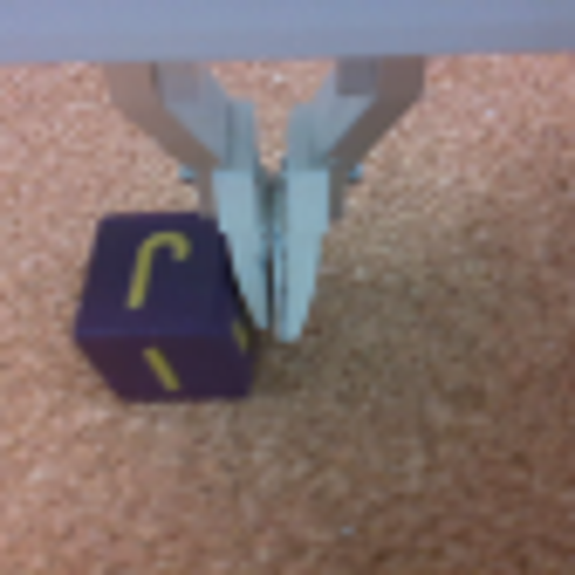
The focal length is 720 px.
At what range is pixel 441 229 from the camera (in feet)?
0.678

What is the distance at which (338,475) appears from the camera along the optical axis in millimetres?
170

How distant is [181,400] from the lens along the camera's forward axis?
0.181 m

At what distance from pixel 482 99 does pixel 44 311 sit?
5.95 inches

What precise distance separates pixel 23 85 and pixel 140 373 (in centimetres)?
14.4

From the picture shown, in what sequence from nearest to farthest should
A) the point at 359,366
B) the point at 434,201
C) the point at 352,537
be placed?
the point at 352,537 < the point at 359,366 < the point at 434,201

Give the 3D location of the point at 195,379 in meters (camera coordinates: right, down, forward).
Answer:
(-0.023, 0.022, 0.170)

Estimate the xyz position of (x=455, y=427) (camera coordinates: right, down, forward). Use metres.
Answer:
(0.039, 0.034, 0.173)

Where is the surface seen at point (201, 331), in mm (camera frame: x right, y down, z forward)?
(-19, 9, 149)

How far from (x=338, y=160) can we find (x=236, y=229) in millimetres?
35

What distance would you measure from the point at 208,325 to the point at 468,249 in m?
0.087

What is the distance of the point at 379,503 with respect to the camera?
0.165m

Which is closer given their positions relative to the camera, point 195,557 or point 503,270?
point 195,557

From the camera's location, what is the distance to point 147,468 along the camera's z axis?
17.5 cm

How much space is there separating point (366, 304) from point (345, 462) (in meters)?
0.044

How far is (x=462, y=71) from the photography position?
243mm

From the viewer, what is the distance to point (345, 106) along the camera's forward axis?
0.606 feet

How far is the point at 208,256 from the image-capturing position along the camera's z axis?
0.508 feet

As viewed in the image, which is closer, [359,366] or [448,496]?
[448,496]

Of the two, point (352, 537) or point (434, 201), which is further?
point (434, 201)

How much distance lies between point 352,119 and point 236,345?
0.065m

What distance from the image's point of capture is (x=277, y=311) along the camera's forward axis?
0.789 ft

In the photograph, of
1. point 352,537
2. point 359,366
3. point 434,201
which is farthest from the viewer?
point 434,201
